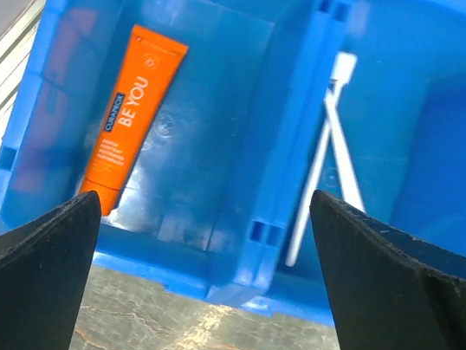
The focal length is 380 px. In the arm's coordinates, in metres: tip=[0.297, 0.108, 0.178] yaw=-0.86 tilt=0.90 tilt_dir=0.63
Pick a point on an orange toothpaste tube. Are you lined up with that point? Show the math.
Orange toothpaste tube: pixel (156, 53)
Where the gripper would land if lowered vertically: (186, 179)
Gap right in the picture ≈ -0.024 m
Gap up in the picture ≈ 0.101 m
Picture right, in the arm's axes = (cos(yaw), sin(yaw)) = (cos(-0.86), sin(-0.86)) = (0.652, -0.758)
Picture up, in the arm's axes = (-sin(yaw), cos(yaw)) = (0.758, 0.652)
Move = gap right × picture right + gap up × picture up = -0.024 × (0.652, -0.758) + 0.101 × (0.758, 0.652) = (0.061, 0.084) m
Target = tip + move = (0.297, 0.108) + (0.061, 0.084) = (0.358, 0.192) m
Distance to move = √(0.061² + 0.084²) = 0.104 m
Lined up (within 0.02 m)? 0.104 ≥ 0.02, so no
